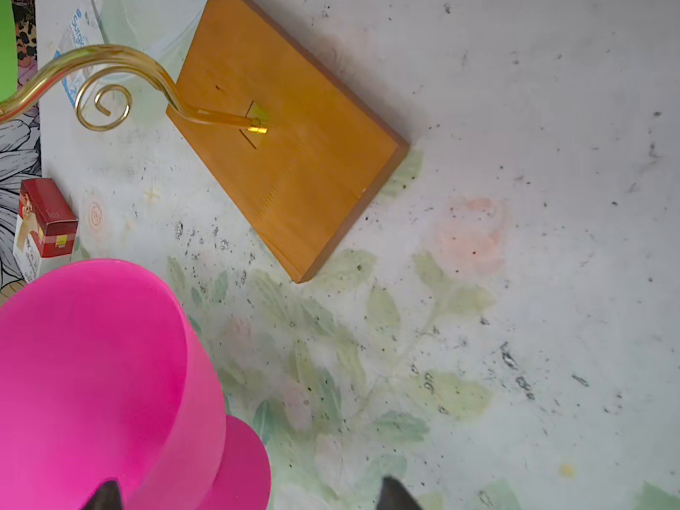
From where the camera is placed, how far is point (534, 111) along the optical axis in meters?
0.256

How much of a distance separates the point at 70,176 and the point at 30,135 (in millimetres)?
136

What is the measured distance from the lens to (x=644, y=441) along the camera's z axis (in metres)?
0.249

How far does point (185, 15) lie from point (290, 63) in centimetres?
16.5

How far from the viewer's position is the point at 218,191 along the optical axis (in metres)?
0.394

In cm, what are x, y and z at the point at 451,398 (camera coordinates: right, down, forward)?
(6.6, 8.5, 29.7)

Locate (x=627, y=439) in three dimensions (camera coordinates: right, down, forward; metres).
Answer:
(0.138, 0.085, 0.252)

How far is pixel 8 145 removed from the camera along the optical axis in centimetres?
58.6

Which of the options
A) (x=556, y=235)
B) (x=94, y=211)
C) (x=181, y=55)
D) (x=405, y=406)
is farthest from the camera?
(x=94, y=211)

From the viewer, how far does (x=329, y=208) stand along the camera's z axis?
0.306 meters

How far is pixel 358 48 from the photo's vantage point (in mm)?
304

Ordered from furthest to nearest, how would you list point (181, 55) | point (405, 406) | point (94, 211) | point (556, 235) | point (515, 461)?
point (94, 211)
point (181, 55)
point (405, 406)
point (515, 461)
point (556, 235)

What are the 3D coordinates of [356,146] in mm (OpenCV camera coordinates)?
(8, -65, 289)

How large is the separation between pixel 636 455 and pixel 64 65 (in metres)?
0.340

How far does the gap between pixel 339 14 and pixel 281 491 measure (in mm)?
368

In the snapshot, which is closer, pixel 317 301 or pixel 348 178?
pixel 348 178

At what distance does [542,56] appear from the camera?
0.823ft

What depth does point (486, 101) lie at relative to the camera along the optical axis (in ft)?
0.875

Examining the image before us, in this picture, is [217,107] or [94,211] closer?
[217,107]

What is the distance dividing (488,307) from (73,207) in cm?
56.1

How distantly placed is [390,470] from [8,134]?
0.684m

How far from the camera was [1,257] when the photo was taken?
0.604m

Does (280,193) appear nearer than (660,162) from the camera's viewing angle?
No
